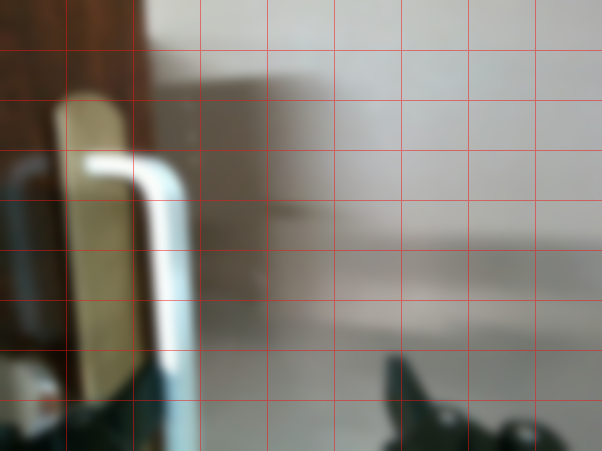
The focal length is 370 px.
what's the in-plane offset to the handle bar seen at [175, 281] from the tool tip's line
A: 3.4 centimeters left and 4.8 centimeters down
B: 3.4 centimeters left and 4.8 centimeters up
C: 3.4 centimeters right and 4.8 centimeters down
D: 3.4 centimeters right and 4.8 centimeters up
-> B
